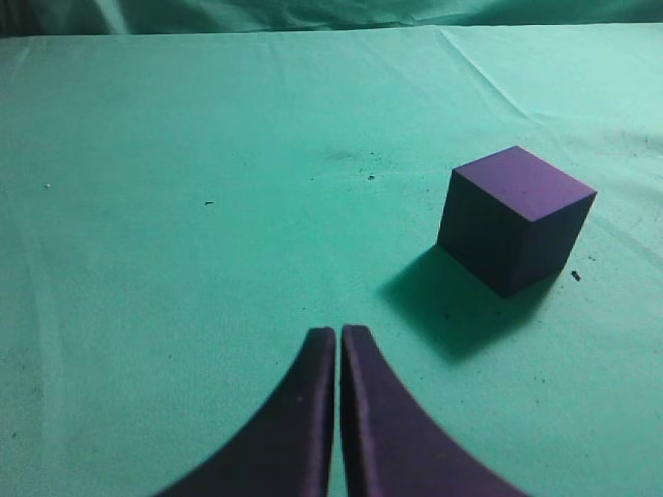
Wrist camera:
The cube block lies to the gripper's right.
